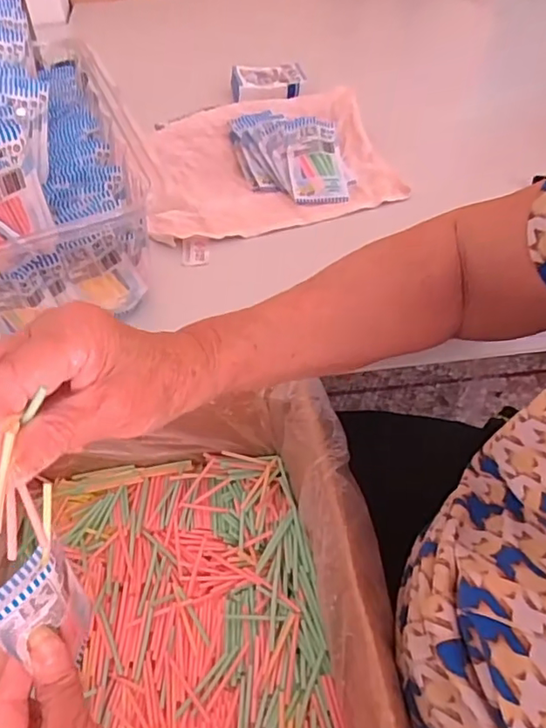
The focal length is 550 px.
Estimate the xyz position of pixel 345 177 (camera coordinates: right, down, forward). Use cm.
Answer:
(7.5, -22.0, 67.8)

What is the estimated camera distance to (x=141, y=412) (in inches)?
9.77

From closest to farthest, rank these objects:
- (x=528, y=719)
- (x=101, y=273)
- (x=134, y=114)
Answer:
(x=528, y=719) → (x=101, y=273) → (x=134, y=114)

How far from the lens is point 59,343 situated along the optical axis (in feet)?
0.736

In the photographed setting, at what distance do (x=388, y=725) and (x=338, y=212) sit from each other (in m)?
0.503

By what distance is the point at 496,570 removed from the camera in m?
0.305

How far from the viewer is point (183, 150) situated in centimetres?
67.3

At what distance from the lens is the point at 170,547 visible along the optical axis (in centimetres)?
48.5

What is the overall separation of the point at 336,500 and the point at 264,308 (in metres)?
0.150

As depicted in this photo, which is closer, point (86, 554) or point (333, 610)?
point (333, 610)

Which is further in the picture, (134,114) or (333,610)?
(134,114)

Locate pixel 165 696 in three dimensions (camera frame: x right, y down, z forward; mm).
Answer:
(-88, 259, 408)

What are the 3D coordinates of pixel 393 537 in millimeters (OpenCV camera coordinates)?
(118, 185, 601)

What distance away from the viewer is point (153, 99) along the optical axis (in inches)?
56.35

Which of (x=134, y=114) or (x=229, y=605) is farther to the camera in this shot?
(x=134, y=114)

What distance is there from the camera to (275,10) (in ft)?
4.282

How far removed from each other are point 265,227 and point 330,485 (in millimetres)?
337

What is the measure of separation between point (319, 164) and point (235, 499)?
39.7cm

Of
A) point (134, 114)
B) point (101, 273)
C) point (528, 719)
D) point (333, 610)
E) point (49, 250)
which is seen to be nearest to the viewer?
point (528, 719)

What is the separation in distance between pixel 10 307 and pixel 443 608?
15.33 inches

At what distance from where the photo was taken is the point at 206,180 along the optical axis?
677 millimetres

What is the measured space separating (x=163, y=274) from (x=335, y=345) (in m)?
0.291

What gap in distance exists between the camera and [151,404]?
0.253 meters
